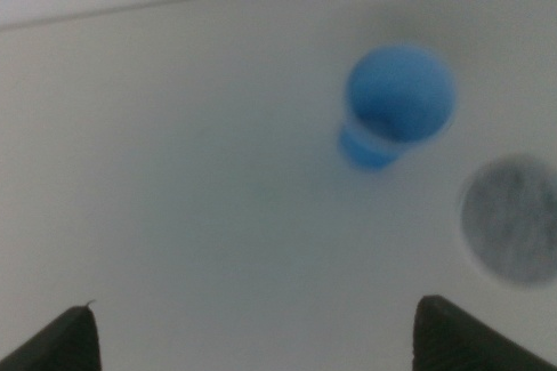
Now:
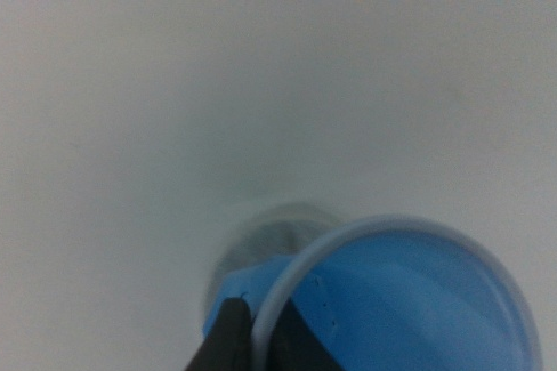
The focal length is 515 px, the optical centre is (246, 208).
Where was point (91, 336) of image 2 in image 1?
[383, 232]
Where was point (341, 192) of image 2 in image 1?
[551, 146]
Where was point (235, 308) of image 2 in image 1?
on the gripper
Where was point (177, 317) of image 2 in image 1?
[438, 224]
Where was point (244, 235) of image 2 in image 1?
[482, 173]
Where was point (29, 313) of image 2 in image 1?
[344, 216]
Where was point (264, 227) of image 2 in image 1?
[495, 168]
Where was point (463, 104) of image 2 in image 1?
out of view
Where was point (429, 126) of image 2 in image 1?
out of view
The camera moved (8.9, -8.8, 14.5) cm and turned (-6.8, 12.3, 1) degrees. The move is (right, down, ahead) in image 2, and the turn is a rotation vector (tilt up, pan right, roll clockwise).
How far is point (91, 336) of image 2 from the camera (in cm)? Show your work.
In image 1: (383, 232)
Lens distortion: small
Without the rotation = (383, 232) rotated by (6.8, -12.3, -1) degrees = (269, 169)
Parallax in x = 269 - 91 = 178 px
Pixels from centre = 269 - 246 = 23 px
Depth = (focal length × move right - pixels from centre × move ahead) / parallax = (515 × 8.9 - 23 × 14.5) / 178 = (4583.5 - 333.5) / 178 = 4250 / 178 = 23.9 cm
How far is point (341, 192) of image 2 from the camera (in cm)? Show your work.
In image 1: (551, 146)
Lens distortion: small
Without the rotation = (551, 146) rotated by (6.8, -12.3, -1) degrees = (420, 88)
Parallax in y = 88 - 192 = -104 px
Pixels from centre = 88 - 208 = -120 px
Depth = (focal length × move down - pixels from centre × move ahead) / parallax = (515 × (-8.8) - (-120) × 14.5) / (-104) = (-4532 - (-1740)) / (-104) = -2792 / (-104) = 26.8 cm
